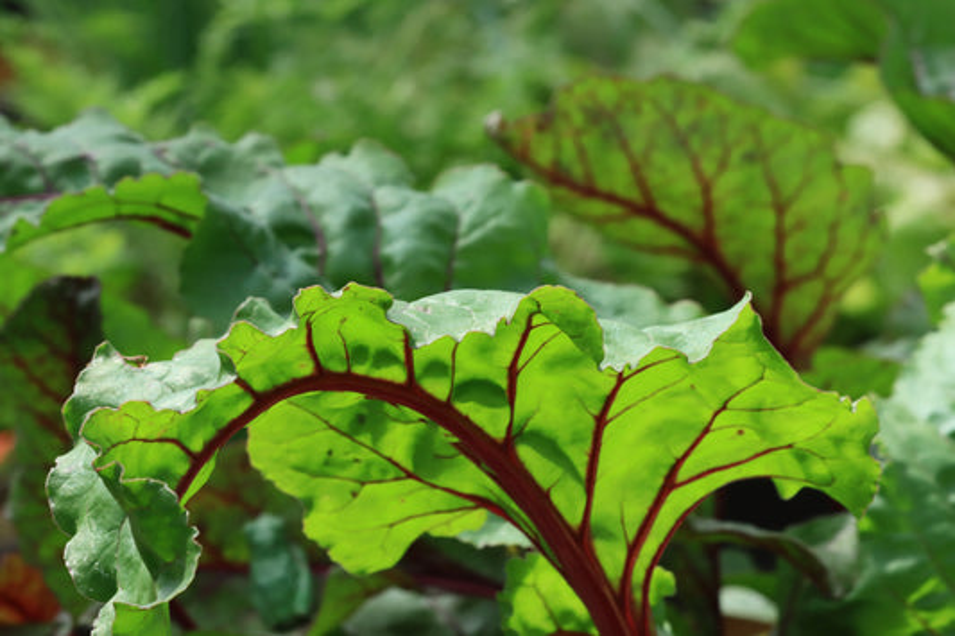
Please tell me the depth of the leafy vegetable near 712,192 as seen from the camera.
=> The leafy vegetable near 712,192 sits about 505 millimeters away.
